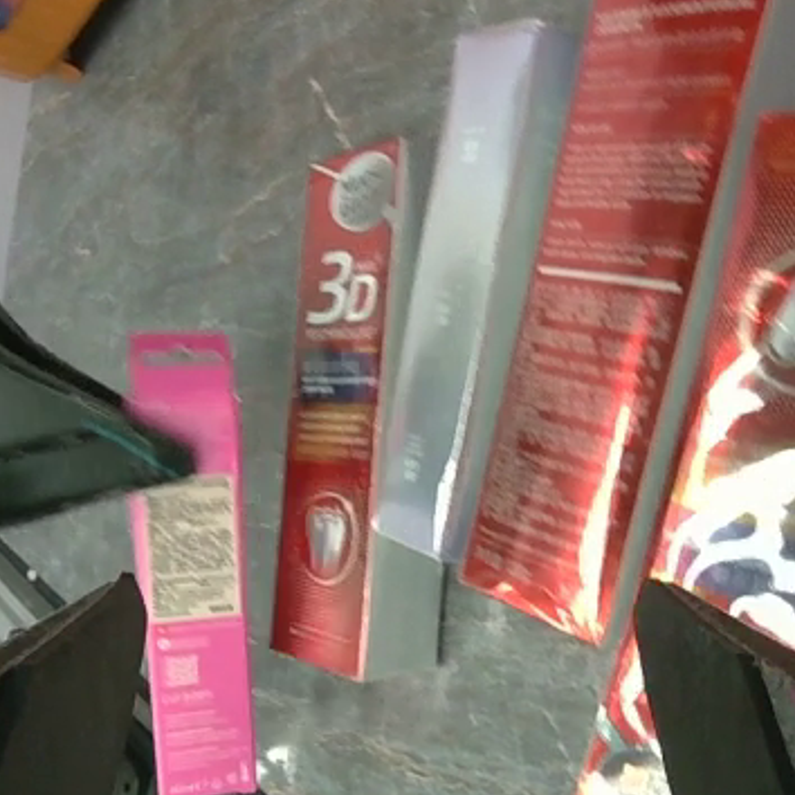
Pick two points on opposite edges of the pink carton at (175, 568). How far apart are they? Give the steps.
Physical size ≈ 3.7 cm
Opposite edges: (138, 570), (241, 565)
Size in the image = √((241 - 138)² + (570 - 565)²) = 103 px
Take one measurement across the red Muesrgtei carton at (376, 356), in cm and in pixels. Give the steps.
Physical size ≈ 19.5 cm
Opposite edges: (352, 676), (393, 139)
Size in the image = √((393 - 352)² + (676 - 139)²) = 539 px
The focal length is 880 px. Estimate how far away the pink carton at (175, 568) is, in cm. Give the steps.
Depth = focal length × physical size / size in the image = 880 × 3.7 / 103 = 31.6 cm
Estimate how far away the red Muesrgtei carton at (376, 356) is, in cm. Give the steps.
Depth = focal length × physical size / size in the image = 880 × 19.5 / 539 = 31.8 cm
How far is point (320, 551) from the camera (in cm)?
33.5
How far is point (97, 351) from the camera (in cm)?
56.0
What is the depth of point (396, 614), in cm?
33.2
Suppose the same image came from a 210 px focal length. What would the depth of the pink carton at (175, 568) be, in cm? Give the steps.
Depth = focal length × physical size / size in the image = 210 × 3.7 / 103 = 7.5 cm
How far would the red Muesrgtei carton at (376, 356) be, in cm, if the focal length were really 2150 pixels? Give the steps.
Depth = focal length × physical size / size in the image = 2150 × 19.5 / 539 = 77.8 cm
